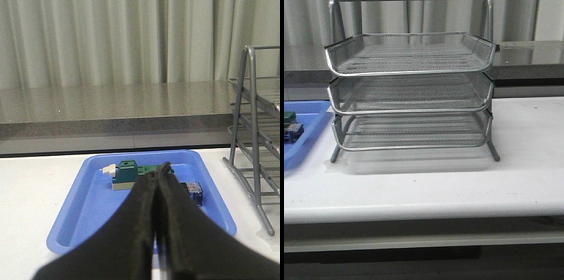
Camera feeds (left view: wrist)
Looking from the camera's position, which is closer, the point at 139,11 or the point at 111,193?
the point at 111,193

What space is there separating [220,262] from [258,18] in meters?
1.37

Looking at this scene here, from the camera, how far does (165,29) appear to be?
1225mm

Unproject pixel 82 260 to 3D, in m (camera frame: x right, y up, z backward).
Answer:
(-0.012, -0.026, -0.065)

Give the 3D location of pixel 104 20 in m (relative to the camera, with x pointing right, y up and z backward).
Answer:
(-0.153, 0.519, -1.233)

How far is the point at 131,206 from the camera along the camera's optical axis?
0.301 feet

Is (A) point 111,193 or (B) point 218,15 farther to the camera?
(B) point 218,15

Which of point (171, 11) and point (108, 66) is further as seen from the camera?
point (108, 66)

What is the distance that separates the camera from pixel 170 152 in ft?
2.20

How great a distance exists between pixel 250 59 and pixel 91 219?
36.6 cm

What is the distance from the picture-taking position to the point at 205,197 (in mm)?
509

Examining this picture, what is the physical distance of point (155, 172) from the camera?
0.12 m

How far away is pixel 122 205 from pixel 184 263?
3.6cm

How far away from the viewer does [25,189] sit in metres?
0.61

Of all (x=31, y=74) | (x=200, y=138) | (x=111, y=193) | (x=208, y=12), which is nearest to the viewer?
(x=111, y=193)

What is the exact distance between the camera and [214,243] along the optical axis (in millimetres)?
69

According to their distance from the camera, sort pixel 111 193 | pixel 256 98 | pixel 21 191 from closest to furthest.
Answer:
pixel 256 98 < pixel 111 193 < pixel 21 191

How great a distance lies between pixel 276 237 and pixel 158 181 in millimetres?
380

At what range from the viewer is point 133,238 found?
7.2 cm

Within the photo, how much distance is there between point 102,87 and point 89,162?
25.90 inches

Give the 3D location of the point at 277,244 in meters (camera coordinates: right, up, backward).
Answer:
(0.193, -0.146, -0.402)

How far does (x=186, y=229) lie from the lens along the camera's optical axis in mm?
76

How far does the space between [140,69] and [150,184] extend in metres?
1.25
